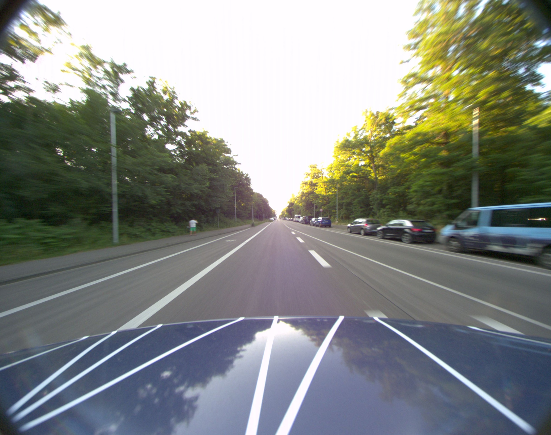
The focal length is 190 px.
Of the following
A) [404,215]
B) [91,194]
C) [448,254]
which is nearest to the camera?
[448,254]

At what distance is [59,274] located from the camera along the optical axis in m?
6.60

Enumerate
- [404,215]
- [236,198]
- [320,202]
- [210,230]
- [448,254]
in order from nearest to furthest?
1. [448,254]
2. [404,215]
3. [210,230]
4. [236,198]
5. [320,202]

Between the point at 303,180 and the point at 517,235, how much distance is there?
210 ft

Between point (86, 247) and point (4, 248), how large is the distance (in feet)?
9.50

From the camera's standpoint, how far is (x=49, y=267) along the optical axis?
7390mm

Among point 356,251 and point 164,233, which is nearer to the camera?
point 356,251

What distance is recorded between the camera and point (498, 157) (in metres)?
12.4

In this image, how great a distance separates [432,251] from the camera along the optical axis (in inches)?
370

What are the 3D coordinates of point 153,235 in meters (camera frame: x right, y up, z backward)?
(-10.41, -1.30, -16.40)

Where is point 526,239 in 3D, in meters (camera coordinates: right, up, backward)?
(7.84, -0.63, -6.07)

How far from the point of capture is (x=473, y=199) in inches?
589

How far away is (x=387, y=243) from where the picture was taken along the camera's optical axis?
12433 millimetres

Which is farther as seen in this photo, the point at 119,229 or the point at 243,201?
the point at 243,201

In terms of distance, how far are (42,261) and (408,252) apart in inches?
643

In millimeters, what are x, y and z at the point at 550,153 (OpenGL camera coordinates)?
(16157, 3877, -11399)

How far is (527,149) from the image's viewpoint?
38.1ft

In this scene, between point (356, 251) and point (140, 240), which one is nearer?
point (356, 251)

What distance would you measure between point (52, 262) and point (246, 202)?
4308cm

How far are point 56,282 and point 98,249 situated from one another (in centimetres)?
620

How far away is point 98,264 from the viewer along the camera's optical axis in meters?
7.96

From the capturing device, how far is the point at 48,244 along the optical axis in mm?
8918

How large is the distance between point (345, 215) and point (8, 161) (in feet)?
146
